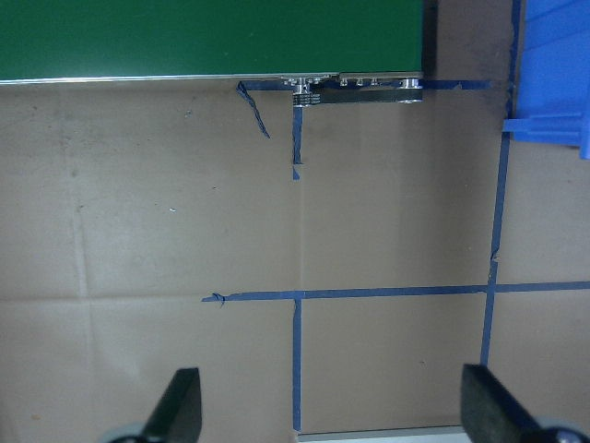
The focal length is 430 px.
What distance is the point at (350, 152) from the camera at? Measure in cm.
The point at (350, 152) sits about 48.5cm away.
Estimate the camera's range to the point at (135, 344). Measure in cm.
About 51.8cm from the camera.
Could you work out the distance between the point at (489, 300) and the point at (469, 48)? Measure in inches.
About 11.8in.
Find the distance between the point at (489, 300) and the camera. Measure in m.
0.534m.
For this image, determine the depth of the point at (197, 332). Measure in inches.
The depth is 20.5in.
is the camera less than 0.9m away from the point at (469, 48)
Yes.
